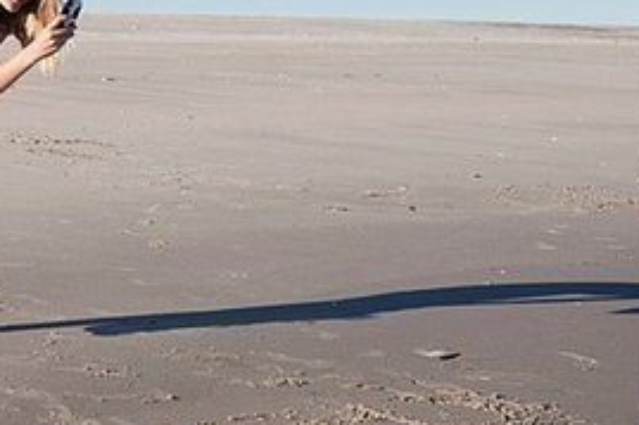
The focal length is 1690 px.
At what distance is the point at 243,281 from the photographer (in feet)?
25.0

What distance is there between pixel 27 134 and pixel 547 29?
4525 centimetres

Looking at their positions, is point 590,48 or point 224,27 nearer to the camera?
point 590,48

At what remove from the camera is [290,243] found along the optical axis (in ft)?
28.6

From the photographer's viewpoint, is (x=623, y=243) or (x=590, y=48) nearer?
(x=623, y=243)

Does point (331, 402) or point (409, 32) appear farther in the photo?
point (409, 32)

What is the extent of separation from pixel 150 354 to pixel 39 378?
54 centimetres

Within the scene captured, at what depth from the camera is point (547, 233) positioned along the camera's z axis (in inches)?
366

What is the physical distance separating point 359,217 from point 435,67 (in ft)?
48.1

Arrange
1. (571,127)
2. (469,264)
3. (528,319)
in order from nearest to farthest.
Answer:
(528,319), (469,264), (571,127)

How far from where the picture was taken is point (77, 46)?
27230 millimetres

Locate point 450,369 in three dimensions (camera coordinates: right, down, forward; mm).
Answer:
(455, 549, 5993)

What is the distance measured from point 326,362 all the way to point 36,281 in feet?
6.30

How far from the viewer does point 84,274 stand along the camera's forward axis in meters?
7.62

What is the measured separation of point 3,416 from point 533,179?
7236 millimetres

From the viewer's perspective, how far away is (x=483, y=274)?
7964 millimetres

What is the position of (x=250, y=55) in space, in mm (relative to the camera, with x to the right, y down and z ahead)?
(-1042, -2374, 25607)

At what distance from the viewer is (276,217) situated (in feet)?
31.7

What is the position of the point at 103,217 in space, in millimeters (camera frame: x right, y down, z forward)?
(-1191, 26, 9275)

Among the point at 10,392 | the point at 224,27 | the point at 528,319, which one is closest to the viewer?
the point at 10,392

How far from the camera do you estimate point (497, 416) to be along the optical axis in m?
5.32

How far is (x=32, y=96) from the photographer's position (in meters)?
16.5

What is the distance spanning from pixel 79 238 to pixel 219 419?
3.57 m
